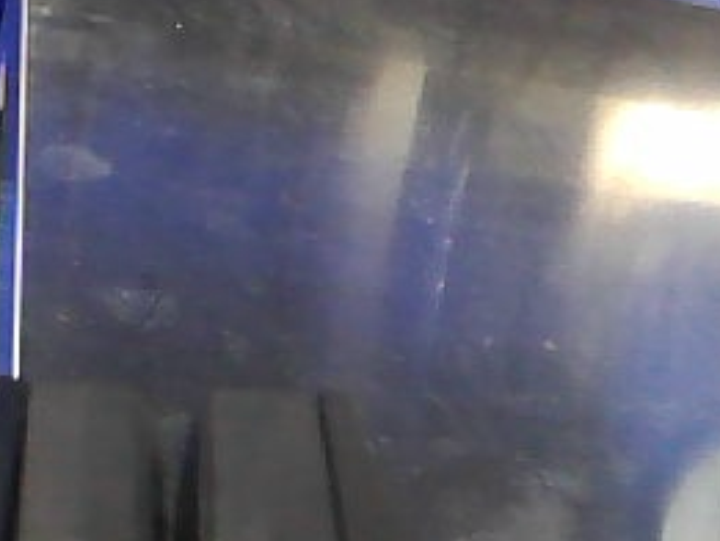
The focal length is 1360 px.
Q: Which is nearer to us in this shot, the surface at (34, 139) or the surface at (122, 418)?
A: surface at (122, 418)
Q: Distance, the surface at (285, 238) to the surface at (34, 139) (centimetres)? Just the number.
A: 8.5
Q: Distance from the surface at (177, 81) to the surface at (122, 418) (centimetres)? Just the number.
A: 36.6
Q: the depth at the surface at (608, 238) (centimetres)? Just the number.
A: 48.7
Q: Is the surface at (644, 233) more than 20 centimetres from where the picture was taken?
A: Yep.
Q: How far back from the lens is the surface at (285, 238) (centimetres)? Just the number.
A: 42.9
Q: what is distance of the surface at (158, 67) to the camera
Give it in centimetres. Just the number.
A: 46.8
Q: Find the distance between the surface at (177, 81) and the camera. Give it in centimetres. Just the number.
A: 46.5
